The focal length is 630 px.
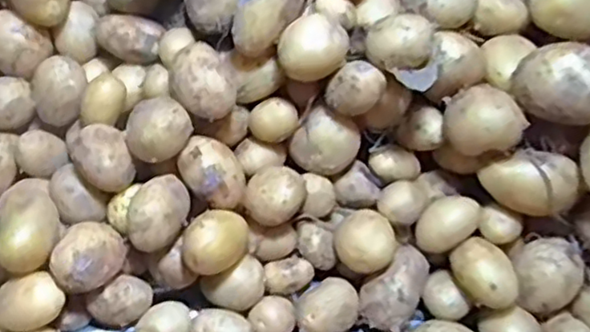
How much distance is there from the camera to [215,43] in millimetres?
446

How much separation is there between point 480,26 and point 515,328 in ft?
0.676

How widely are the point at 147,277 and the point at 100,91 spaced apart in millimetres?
139

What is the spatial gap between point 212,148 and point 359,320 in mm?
155

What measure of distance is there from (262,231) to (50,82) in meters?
0.186

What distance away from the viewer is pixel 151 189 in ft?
1.358

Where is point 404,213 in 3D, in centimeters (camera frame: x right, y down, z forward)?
(7.2, 3.2, 46.6)

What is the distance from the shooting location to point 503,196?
0.461 m

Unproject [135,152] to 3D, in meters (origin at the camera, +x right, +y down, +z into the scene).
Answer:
(-0.111, -0.009, 0.423)

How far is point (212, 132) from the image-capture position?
44.3 centimetres

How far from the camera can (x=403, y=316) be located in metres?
0.452

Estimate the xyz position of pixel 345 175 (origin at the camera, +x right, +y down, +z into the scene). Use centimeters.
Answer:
(3.4, 0.6, 48.7)

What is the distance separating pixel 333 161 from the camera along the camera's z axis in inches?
18.08

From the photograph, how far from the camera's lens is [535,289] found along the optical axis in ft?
1.514

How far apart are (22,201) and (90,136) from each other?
63mm

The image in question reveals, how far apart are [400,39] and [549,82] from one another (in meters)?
0.089

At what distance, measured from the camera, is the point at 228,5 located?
42.7 centimetres

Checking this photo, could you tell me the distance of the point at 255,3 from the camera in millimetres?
408
